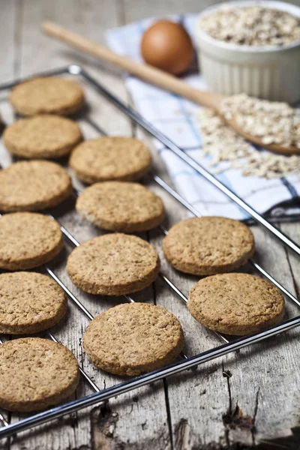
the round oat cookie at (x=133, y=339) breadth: 6.3 centimeters
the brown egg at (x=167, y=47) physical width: 4.3 centimeters
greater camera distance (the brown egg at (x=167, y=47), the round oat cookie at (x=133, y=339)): the brown egg
